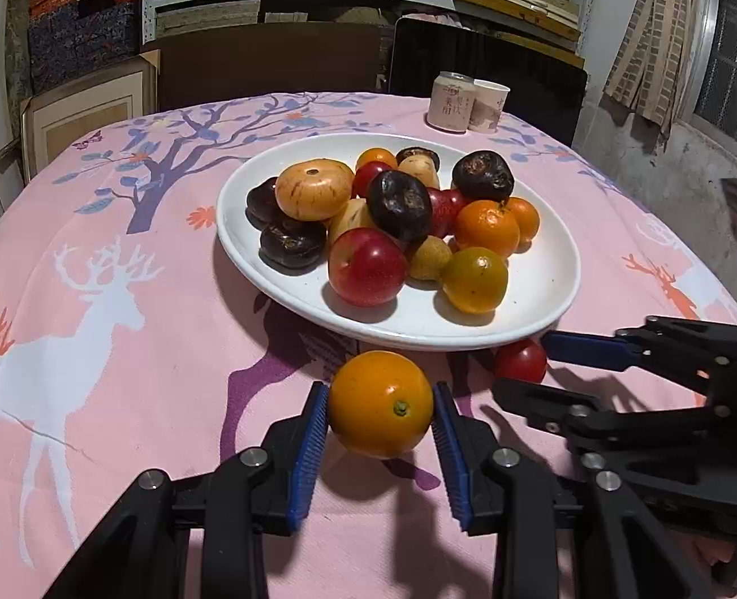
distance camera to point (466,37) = 101.6 centimetres
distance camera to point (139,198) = 26.6 centimetres
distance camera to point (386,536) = 11.5 centimetres
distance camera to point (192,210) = 25.2 centimetres
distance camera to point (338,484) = 13.0 centimetres
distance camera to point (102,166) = 31.5 centimetres
